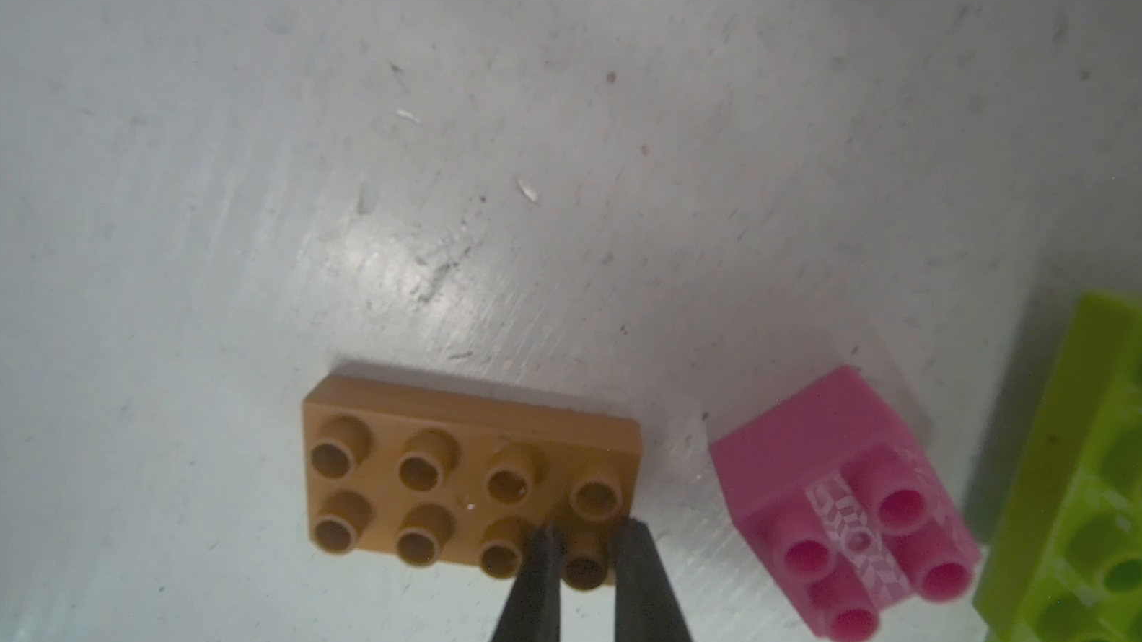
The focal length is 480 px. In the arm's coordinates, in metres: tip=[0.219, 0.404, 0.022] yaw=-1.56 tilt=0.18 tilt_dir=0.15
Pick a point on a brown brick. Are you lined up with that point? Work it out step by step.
Brown brick: pixel (457, 484)
Going straight down, the gripper lands at: (565, 539)
Gap right in the image ≈ -0.020 m
Gap up in the image ≈ 0.012 m
Image right, in the arm's axes = (cos(yaw), sin(yaw)) = (cos(-1.56), sin(-1.56)) = (0.011, -1.000)
Image up, in the arm's axes = (-sin(yaw), cos(yaw)) = (1.000, 0.011)
Move = gap right × image right + gap up × image up = -0.020 × (0.011, -1.000) + 0.012 × (1.000, 0.011) = (0.012, 0.020) m
Target = tip + move = (0.219, 0.404) + (0.012, 0.020) = (0.231, 0.424) m
Distance to move = √(0.012² + 0.020²) = 0.023 m
Lined up (within 0.02 m)? 0.023 ≥ 0.02, so no
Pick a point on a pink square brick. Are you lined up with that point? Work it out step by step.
Pink square brick: pixel (839, 506)
Going straight down, the gripper lands at: (565, 539)
Gap right in the image ≈ 0.044 m
Gap up in the image ≈ 0.017 m
Image right, in the arm's axes = (cos(yaw), sin(yaw)) = (cos(-1.56), sin(-1.56)) = (0.011, -1.000)
Image up, in the arm's axes = (-sin(yaw), cos(yaw)) = (1.000, 0.011)
Move = gap right × image right + gap up × image up = 0.044 × (0.011, -1.000) + 0.017 × (1.000, 0.011) = (0.017, -0.044) m
Target = tip + move = (0.219, 0.404) + (0.017, -0.044) = (0.236, 0.360) m
Distance to move = √(0.017² + (-0.044)²) = 0.047 m
Lined up (within 0.02 m)? 0.047 ≥ 0.02, so no
